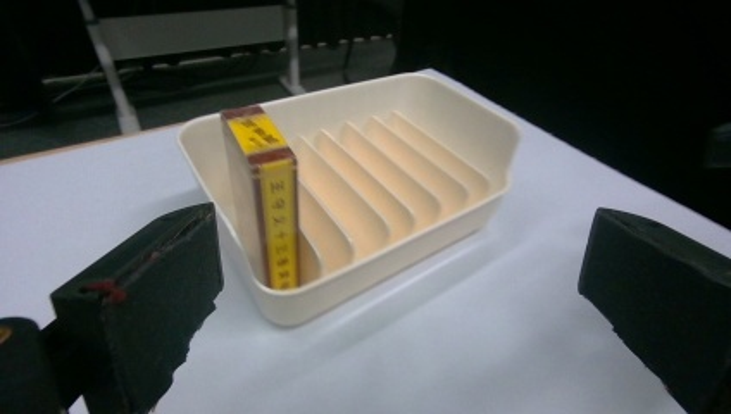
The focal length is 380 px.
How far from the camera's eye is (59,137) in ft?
4.668

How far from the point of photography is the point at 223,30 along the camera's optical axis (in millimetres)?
1580

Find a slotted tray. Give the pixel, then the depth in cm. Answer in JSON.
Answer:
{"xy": [449, 228], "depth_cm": 28.2}

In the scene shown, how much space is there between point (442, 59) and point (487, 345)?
1423 mm

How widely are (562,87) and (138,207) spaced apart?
3.322 feet

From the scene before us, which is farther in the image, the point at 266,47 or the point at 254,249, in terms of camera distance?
the point at 266,47

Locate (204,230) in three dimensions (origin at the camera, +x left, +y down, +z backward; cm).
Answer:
(3.4, 0.5, -7.8)

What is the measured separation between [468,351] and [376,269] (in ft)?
0.268

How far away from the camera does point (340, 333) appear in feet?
0.826

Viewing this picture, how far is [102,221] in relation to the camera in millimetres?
309

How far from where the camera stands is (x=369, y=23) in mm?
2458

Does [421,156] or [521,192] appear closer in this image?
[421,156]

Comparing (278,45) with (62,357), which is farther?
(278,45)

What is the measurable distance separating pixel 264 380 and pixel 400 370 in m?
0.084

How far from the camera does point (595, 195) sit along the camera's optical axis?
396 millimetres

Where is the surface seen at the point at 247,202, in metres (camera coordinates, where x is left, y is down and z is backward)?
(0.066, -0.003, -0.208)

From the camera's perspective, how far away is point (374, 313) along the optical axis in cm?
26.6

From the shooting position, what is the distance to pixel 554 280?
0.303 m
